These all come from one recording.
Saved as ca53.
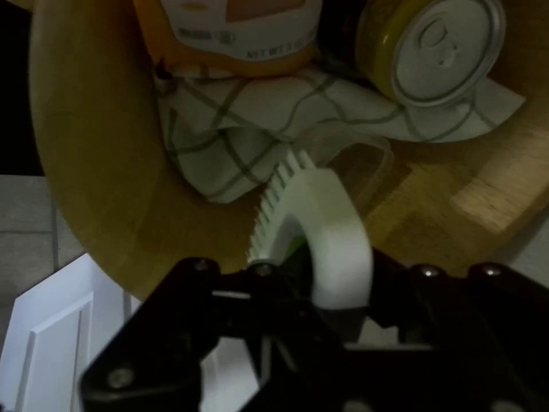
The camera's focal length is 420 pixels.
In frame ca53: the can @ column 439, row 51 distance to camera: 19.2 centimetres.
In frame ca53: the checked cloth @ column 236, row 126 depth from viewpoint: 23.5 centimetres.
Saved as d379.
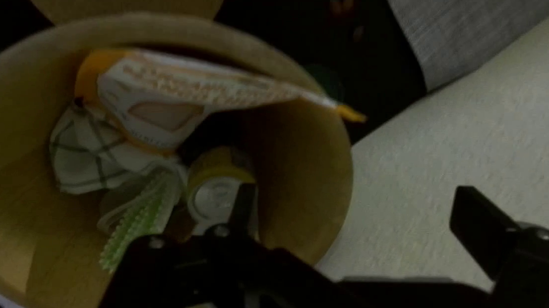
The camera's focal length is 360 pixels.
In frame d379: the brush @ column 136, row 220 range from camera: 31.5 centimetres.
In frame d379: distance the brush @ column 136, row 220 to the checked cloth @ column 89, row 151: 7.1 centimetres.
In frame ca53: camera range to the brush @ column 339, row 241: 14.6 centimetres.
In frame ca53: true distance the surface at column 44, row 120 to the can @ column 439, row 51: 16.9 centimetres.
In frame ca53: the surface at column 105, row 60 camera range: 17.1 centimetres.
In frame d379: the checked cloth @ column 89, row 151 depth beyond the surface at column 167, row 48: 7.9 centimetres.
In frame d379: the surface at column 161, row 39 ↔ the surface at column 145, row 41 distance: 1.0 centimetres.
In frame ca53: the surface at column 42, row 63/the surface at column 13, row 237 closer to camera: The surface at column 42, row 63.
